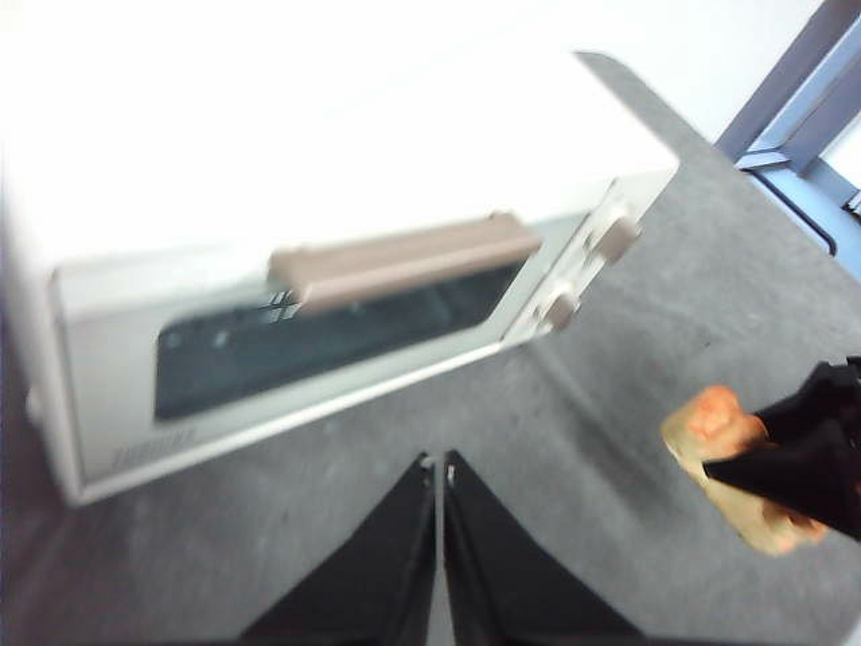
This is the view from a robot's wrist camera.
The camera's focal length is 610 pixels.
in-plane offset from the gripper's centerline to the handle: left by 0.016 metres / up by 0.005 metres
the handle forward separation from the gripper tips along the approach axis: 0.145 metres
